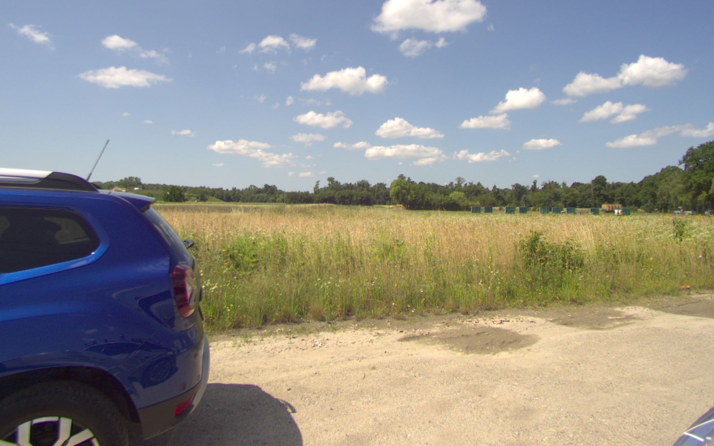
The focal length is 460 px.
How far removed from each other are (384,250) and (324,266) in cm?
149

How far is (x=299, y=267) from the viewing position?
25.3ft

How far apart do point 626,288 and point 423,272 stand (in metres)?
3.96

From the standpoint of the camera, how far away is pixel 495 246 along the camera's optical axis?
26.8ft

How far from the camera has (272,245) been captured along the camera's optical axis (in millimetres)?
8506

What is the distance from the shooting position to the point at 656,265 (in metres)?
10.0

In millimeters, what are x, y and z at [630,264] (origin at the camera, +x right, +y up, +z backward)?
(5532, -800, -9634)

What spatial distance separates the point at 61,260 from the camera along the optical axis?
7.02 ft

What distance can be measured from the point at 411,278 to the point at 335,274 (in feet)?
4.26

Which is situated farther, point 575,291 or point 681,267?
point 681,267

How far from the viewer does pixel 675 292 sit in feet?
28.5

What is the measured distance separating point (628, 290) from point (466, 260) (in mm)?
2743

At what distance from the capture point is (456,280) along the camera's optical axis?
8005mm

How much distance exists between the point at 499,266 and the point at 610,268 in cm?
238

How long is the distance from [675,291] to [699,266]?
1664mm

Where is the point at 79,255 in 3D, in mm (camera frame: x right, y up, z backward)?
(-1354, -155, -2161)

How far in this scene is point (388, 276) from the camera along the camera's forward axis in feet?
23.8

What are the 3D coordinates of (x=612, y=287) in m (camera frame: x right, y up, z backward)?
(4.71, -1.13, -8.78)

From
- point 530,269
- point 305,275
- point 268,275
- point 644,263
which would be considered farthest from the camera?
point 644,263

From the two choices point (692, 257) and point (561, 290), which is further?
point (692, 257)

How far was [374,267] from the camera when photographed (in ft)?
24.2

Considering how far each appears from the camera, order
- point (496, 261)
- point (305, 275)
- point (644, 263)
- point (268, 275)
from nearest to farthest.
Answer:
point (268, 275) → point (305, 275) → point (496, 261) → point (644, 263)
